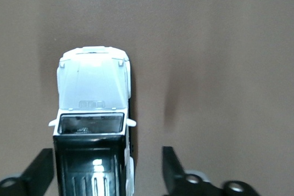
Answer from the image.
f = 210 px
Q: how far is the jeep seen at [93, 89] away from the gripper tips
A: The gap is 2.3 inches.
